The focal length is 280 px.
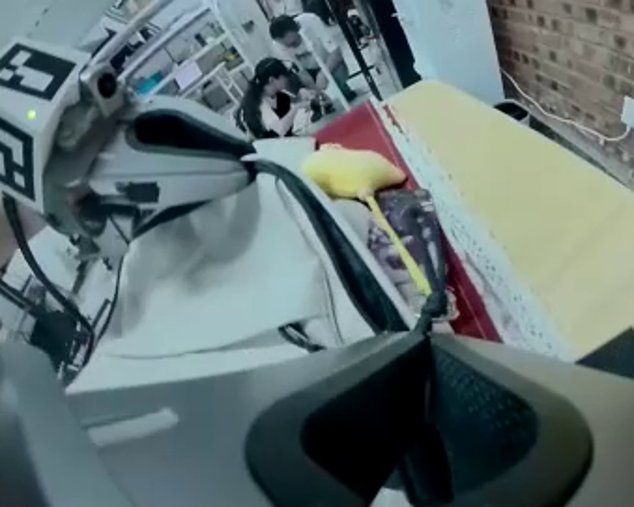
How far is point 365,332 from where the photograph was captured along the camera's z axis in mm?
148

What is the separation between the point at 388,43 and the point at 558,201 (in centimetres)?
160.5

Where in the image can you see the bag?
(202, 270)

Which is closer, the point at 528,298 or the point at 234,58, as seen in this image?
the point at 528,298

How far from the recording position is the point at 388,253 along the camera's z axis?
6.05 inches

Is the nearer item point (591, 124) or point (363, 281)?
point (363, 281)

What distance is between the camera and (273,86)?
1.729 metres

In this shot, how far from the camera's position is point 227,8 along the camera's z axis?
9.827 feet

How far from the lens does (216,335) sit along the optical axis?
0.599 ft

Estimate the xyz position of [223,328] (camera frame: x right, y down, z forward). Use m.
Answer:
(-0.057, 0.045, 0.183)

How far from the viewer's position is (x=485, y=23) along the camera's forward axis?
667 mm

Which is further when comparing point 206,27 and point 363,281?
point 206,27

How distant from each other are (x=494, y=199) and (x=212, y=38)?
4018mm

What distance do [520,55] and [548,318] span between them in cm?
121.4

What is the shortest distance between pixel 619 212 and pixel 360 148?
251 millimetres

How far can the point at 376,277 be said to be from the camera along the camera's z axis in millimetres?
145

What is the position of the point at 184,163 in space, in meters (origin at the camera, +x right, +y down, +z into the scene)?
(-0.087, -0.053, 0.183)

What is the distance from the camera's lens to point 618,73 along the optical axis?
35.1cm
